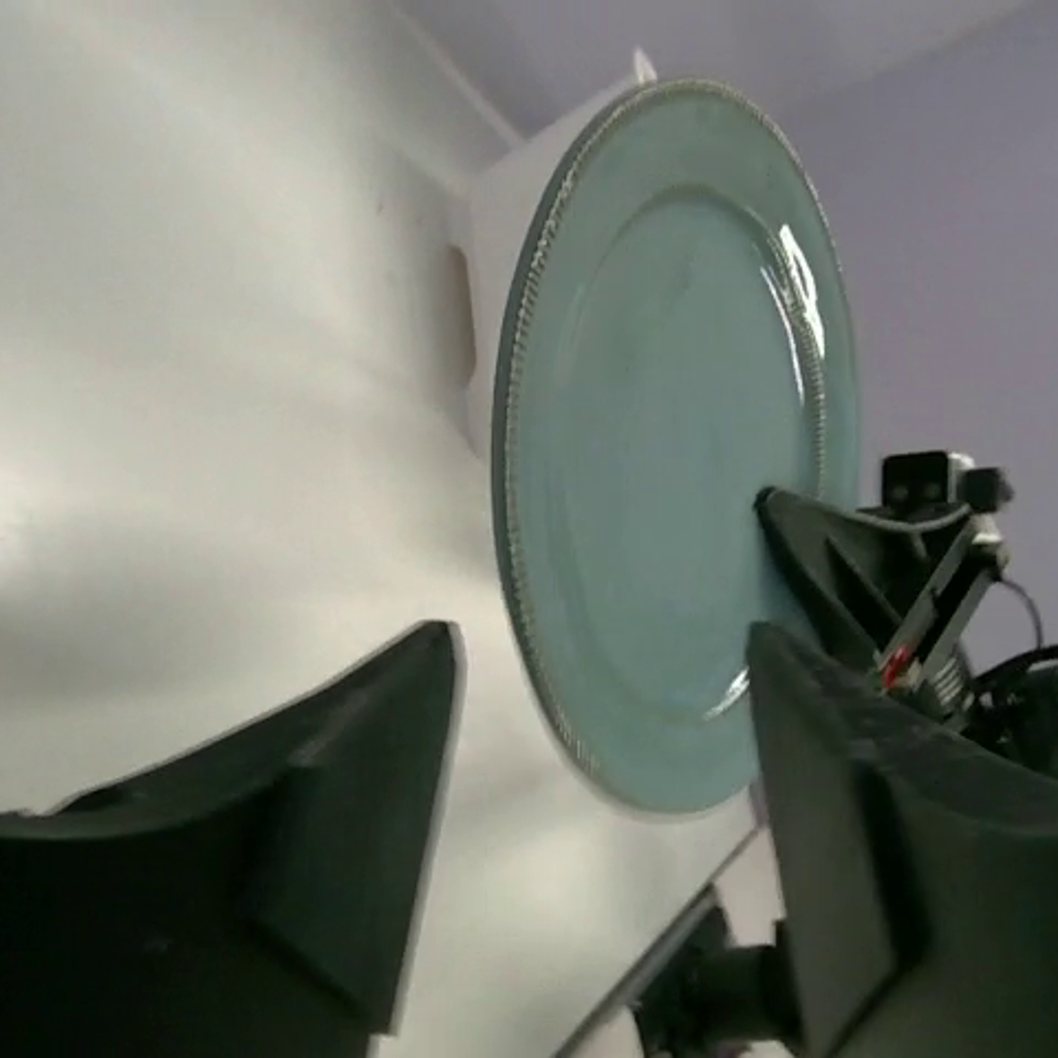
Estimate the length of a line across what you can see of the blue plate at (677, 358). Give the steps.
Actual span ≈ 20.3 cm
Edge pixels: (675, 82), (675, 812)
Span in pixels = 812 - 82 = 730 px
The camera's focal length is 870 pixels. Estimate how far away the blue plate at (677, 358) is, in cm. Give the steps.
Distance from the camera = focal length · actual span / span in pixels = 870 · 20.3 / 730 = 24.2 cm
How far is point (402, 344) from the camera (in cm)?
51.4
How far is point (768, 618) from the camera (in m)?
0.31
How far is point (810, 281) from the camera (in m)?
0.32
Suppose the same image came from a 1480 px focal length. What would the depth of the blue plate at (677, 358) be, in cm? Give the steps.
Distance from the camera = focal length · actual span / span in pixels = 1480 · 20.3 / 730 = 41.2 cm
